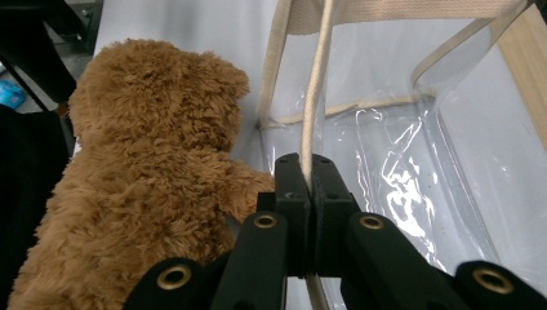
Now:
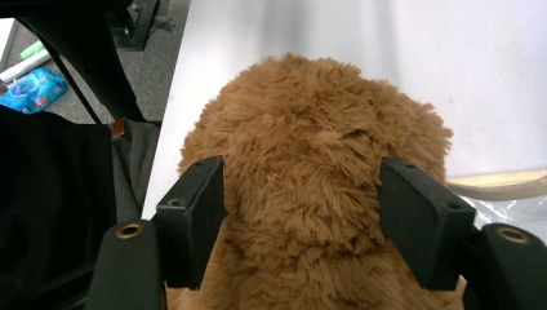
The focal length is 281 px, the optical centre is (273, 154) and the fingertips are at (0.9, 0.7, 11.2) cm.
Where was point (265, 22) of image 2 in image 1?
[165, 20]
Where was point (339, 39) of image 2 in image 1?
[222, 31]
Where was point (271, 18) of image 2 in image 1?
[170, 17]
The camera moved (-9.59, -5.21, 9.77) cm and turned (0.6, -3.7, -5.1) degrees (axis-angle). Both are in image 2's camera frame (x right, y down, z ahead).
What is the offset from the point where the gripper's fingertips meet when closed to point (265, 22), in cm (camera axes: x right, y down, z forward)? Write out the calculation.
Same point in image 1: (165, 20)
Lens distortion: small
Without the rotation = (165, 20) rotated by (-0.6, 3.7, 5.1) degrees = (198, 18)
Parallax in x = 198 − 265 = -67 px
Pixels from centre = 198 − 273 = -75 px
Depth = (focal length × move right − pixels from centre × move ahead) / parallax = (281 × (-9.59) − (-75) × 9.77) / (-67) = (-2694.79 − (-732.75)) / (-67) = -1962.04 / (-67) = 29.3 cm
Right of the camera ≈ -0.9 cm
Down from the camera ≈ -13.9 cm
Offset = (right, down, depth) − fingertips = (-0.9, -13.9, 29.3) − (0.9, 0.7, 11.2) = (-1.8, -14.6, 18.1) cm
Between the fingers? no
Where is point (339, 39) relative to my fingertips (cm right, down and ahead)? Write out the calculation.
Same point in image 1: (222, 31)
Lens distortion: small
Without the rotation = (222, 31) rotated by (-0.6, 3.7, 5.1) degrees = (252, 32)
Parallax in x = 252 − 339 = -87 px
Pixels from centre = 252 − 273 = -21 px
Depth = (focal length × move right − pixels from centre × move ahead) / parallax = (281 × (-9.59) − (-21) × 9.77) / (-87) = (-2694.79 − (-205.17)) / (-87) = -2489.62 / (-87) = 28.6 cm
Right of the camera ≈ 6.8 cm
Down from the camera ≈ -11.8 cm
Offset = (right, down, depth) − fingertips = (6.8, -11.8, 28.6) − (0.9, 0.7, 11.2) = (5.9, -12.5, 17.4) cm
Between the fingers? no
